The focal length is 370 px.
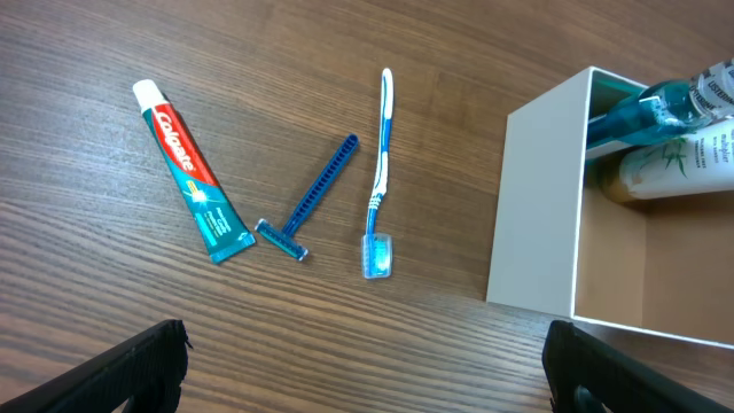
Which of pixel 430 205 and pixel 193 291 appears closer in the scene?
pixel 193 291

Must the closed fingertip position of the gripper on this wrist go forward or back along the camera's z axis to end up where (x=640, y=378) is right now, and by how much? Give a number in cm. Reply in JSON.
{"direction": "back", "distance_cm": 3.1}

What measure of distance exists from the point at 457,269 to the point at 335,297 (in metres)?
0.112

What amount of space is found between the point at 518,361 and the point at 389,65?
296 mm

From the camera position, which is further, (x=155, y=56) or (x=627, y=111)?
(x=155, y=56)

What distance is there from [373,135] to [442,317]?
170 mm

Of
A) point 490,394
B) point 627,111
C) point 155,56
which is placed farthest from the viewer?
point 490,394

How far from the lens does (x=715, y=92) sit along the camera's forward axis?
222mm

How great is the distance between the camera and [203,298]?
10.99 inches

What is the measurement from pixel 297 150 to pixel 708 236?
0.377 meters

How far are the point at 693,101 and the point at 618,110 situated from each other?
0.040 metres

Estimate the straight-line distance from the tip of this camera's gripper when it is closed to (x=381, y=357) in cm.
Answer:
22.9

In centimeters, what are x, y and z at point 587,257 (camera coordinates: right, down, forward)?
(22.0, 5.0, 37.0)

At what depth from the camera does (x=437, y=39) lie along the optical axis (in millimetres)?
364

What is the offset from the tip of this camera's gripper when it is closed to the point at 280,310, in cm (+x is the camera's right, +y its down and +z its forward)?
(-6.7, 4.7, 19.6)

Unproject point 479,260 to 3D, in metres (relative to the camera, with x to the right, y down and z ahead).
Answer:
(0.103, 0.049, 0.340)

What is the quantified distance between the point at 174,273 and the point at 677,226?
1.509 feet

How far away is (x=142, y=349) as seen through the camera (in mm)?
77

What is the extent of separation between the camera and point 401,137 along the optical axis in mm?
339

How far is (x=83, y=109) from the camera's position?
27.6 cm

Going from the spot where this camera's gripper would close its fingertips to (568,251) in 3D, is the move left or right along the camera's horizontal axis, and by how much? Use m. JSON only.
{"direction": "right", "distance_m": 0.137}

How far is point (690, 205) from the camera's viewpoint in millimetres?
356

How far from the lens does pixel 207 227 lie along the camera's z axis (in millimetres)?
278

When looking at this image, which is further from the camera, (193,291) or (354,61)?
(354,61)

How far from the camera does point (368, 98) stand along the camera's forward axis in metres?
0.336

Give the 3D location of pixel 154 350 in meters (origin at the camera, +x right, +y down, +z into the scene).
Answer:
(-0.047, 0.031, 0.081)

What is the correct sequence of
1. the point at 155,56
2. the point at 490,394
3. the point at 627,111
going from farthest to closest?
the point at 490,394
the point at 155,56
the point at 627,111
